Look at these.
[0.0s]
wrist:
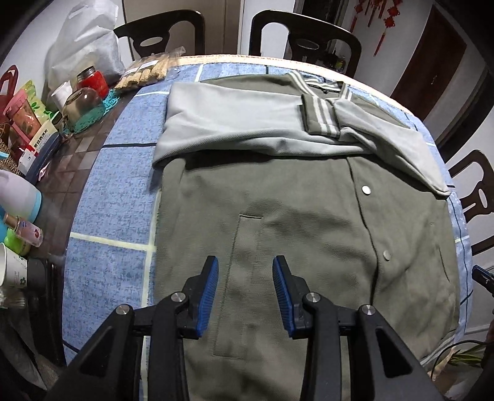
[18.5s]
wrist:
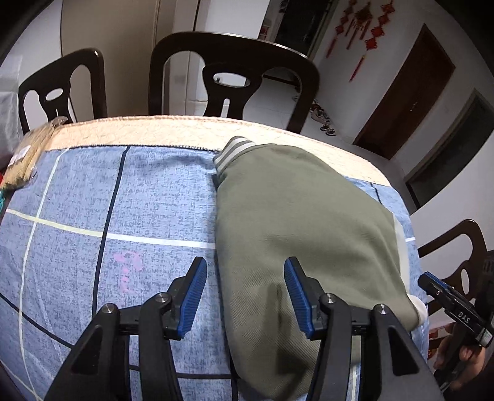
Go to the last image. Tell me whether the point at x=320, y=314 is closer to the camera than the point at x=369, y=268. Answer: yes
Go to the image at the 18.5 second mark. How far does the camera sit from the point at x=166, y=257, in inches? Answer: Depth: 7.7 in.
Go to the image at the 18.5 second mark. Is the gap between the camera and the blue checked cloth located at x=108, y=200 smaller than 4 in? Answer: no
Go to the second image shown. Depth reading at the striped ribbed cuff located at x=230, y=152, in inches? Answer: About 9.1 in.
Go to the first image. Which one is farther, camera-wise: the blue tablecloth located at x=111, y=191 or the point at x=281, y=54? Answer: The point at x=281, y=54 lies farther out.
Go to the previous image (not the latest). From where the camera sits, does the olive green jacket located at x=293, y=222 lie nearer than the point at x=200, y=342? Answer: no
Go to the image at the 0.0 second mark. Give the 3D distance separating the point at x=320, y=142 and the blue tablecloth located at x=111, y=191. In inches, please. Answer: Looks like 12.4 in.
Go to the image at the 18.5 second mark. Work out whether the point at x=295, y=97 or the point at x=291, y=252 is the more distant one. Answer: The point at x=295, y=97, by depth.
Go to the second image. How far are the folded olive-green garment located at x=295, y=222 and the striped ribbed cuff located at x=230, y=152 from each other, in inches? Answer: Close to 5.0 in.
